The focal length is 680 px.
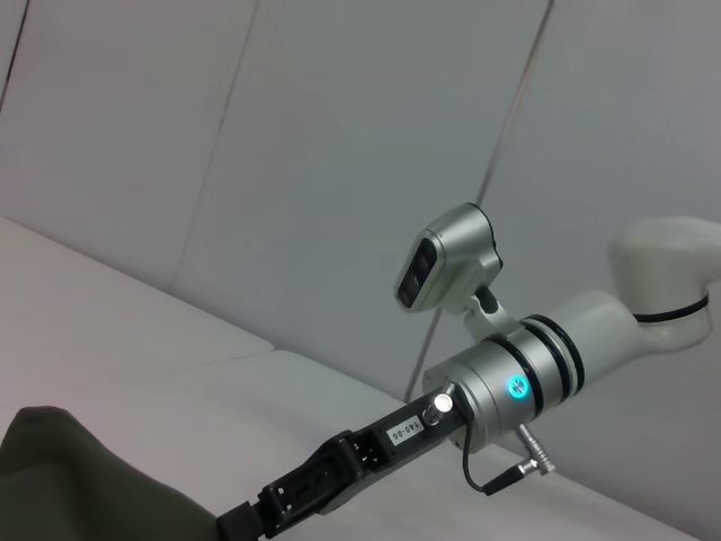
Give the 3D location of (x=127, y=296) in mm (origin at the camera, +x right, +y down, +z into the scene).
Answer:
(-294, 28, 902)

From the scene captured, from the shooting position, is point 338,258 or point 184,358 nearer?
point 184,358

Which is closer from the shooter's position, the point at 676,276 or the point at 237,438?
the point at 676,276

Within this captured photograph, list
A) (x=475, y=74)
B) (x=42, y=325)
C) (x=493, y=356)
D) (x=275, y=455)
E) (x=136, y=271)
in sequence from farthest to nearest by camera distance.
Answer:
(x=136, y=271), (x=475, y=74), (x=42, y=325), (x=275, y=455), (x=493, y=356)

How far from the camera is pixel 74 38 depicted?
1.045 m

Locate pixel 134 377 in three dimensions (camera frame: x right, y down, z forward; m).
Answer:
(-0.204, 0.095, 0.646)

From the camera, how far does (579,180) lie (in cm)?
78.7

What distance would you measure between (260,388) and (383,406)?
0.533ft

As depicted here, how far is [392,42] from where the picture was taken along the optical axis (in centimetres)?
86.7

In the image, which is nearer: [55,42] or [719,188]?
[719,188]

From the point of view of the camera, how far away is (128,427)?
539 mm

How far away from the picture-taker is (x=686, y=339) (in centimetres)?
48.5

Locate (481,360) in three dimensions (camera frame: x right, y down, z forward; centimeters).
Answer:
(8.6, 5.6, 45.6)

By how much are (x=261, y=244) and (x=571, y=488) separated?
0.494 metres

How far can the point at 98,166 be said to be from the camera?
1.037 m

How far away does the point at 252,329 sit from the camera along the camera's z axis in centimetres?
94.6

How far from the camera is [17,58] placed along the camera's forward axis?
1079 millimetres

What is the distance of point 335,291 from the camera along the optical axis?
0.903m

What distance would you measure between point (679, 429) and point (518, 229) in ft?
0.924

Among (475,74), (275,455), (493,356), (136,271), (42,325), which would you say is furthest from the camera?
(136,271)

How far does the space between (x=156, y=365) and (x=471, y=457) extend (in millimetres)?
345

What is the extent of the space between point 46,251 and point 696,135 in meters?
0.845

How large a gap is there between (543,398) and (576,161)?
41.8 cm
